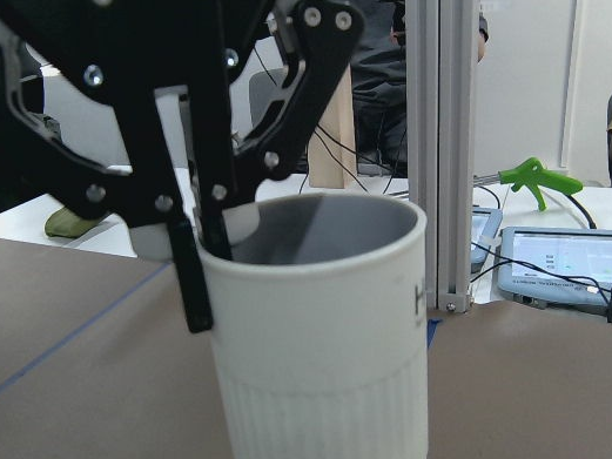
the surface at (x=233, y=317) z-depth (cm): 17.5
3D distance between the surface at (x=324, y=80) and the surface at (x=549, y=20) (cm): 229.0
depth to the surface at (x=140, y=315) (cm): 67.0
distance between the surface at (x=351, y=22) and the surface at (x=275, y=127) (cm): 4.0
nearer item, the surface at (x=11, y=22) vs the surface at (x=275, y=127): surface at (x=11, y=22)
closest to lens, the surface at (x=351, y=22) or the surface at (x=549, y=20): surface at (x=351, y=22)
